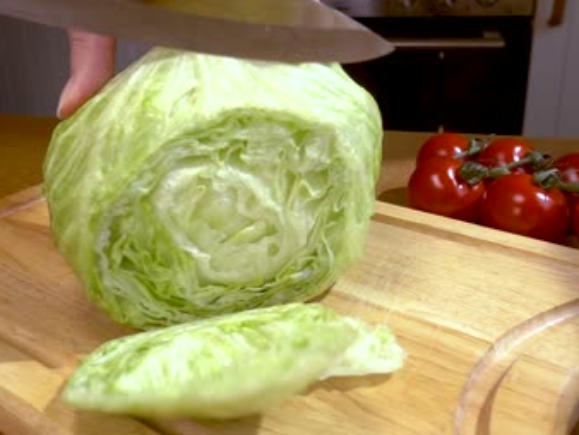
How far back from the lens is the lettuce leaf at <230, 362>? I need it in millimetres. approximately 402mm
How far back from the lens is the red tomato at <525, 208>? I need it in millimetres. approximately 590mm
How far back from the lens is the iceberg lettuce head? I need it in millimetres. approximately 449mm
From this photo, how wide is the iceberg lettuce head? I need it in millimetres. approximately 159mm
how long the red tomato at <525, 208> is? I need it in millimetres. approximately 52mm
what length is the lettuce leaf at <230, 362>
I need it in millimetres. approximately 140mm
